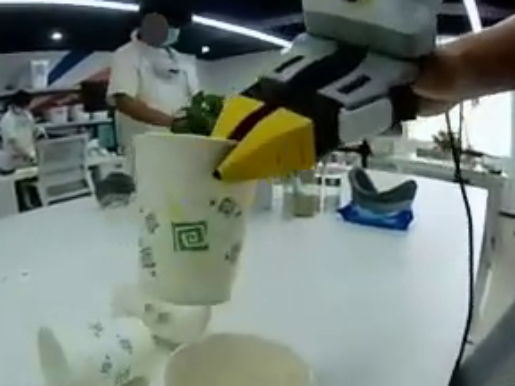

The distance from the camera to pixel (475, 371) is 12 inches.
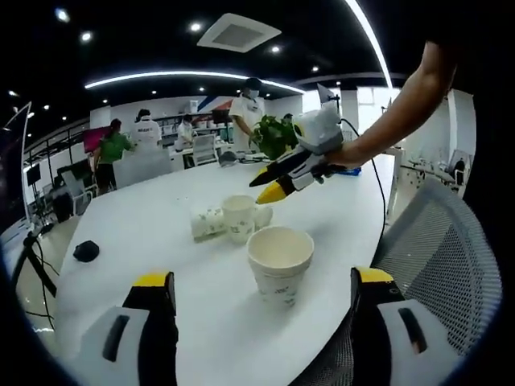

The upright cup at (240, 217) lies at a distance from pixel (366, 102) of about 237 inches.
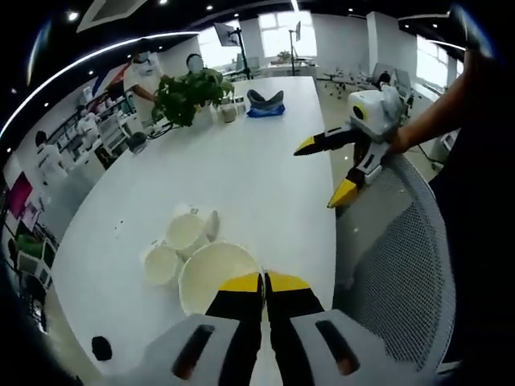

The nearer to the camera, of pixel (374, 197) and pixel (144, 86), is pixel (374, 197).
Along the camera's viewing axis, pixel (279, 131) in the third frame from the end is 7 inches out.
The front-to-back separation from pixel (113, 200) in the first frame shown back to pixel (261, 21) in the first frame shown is 180 inches.
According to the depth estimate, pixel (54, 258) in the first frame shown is 24 inches from the camera.
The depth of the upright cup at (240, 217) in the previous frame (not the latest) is 12 inches.
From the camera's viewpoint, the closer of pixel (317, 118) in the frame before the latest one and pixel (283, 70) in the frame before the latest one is pixel (317, 118) in the frame before the latest one.
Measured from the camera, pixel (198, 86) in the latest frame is 23 inches away.
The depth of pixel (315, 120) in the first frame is 7 inches.
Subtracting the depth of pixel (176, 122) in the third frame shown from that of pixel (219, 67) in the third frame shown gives 144 inches.
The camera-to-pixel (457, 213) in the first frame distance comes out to 41 inches.
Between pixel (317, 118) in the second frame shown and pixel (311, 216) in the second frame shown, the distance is 10 inches.
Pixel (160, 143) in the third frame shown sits 30 inches from the camera.
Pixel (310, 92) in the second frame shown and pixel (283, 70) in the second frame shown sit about 68 inches from each other.
